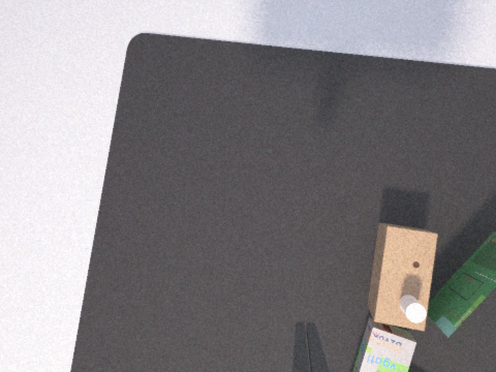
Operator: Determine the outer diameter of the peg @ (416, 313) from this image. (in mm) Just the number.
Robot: 13
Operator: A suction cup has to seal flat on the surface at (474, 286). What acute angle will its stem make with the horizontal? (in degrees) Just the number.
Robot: 0
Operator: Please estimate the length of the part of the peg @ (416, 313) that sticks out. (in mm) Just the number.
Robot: 20
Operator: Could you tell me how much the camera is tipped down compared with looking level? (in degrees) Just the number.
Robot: 77
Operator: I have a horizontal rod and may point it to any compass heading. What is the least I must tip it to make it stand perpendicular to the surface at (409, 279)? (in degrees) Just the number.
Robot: 90
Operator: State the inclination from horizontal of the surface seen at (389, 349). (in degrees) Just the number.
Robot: 0
